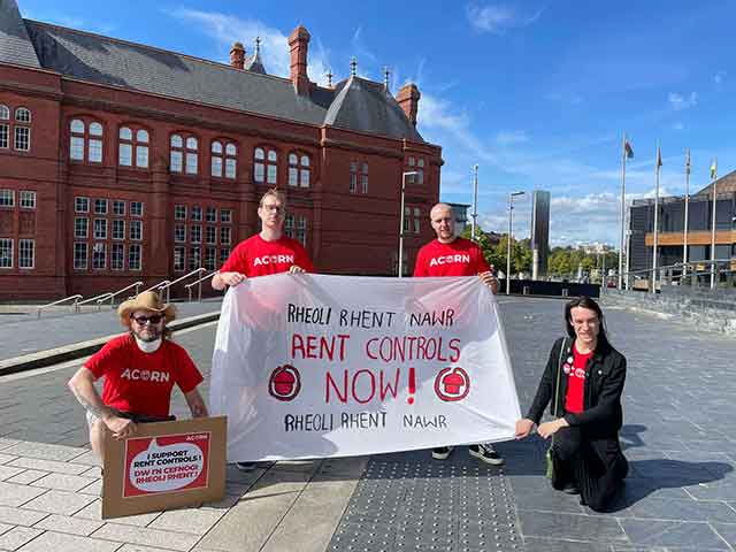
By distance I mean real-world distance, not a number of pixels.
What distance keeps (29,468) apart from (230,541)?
204 centimetres

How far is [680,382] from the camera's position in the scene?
26.1 ft

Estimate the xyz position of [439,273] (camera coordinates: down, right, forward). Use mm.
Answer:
(-26, 643, 4828)

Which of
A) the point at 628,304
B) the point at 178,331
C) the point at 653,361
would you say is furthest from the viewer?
the point at 628,304

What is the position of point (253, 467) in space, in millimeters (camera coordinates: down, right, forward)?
(1529, -914, 4312)

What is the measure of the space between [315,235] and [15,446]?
112 feet

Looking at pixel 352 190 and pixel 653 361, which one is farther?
pixel 352 190

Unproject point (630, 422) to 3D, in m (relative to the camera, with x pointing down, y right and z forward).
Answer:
(1.59, 2.86, 5.87)

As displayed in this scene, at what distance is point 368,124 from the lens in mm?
42031

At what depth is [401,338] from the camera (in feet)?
14.9

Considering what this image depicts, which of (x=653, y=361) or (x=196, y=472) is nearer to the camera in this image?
(x=196, y=472)

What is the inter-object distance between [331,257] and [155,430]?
117 ft

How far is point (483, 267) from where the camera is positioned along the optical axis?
479 centimetres

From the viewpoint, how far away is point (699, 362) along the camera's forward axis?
9.66 metres

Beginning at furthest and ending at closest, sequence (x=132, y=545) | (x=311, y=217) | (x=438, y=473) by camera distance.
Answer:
(x=311, y=217) → (x=438, y=473) → (x=132, y=545)

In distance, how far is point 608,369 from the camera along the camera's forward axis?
380 centimetres

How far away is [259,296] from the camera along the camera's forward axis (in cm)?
425

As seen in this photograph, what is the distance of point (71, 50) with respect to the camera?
32.2 meters

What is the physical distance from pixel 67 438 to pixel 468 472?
361 centimetres

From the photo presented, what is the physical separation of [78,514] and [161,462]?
1.94 ft

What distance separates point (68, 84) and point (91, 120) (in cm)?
208

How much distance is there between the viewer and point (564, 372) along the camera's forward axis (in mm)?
4020

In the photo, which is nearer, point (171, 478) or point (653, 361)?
point (171, 478)
